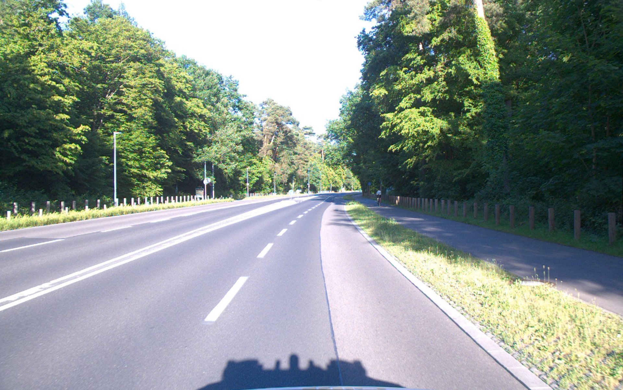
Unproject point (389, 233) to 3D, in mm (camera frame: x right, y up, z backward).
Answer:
(2385, -1288, -17134)

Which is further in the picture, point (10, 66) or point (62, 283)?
point (10, 66)

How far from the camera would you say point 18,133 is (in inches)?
1213

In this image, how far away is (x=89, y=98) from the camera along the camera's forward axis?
48.0 metres

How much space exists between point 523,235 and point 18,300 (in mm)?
13958

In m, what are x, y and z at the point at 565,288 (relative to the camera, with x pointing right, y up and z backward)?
(3.74, -1.38, -7.86)

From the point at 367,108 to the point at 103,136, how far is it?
25.9m

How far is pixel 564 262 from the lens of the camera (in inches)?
422

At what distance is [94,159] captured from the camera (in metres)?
39.1

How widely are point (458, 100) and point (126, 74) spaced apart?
28.4m

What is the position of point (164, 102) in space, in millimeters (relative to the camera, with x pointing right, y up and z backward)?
(-16034, 9004, -55383)

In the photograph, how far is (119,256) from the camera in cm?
1138

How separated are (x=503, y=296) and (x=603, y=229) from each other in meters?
8.57

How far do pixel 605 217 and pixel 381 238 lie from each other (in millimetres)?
6231

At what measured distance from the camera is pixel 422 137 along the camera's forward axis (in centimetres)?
3706

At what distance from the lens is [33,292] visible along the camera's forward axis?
7541 mm

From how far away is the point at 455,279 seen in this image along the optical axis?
29.6 feet

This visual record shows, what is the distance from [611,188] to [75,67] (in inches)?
1432

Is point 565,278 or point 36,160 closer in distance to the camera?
point 565,278

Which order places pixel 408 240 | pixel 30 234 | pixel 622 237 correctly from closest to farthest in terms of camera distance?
pixel 622 237, pixel 408 240, pixel 30 234

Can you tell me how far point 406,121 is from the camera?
119ft

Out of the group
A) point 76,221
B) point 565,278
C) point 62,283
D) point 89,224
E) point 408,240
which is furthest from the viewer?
point 76,221
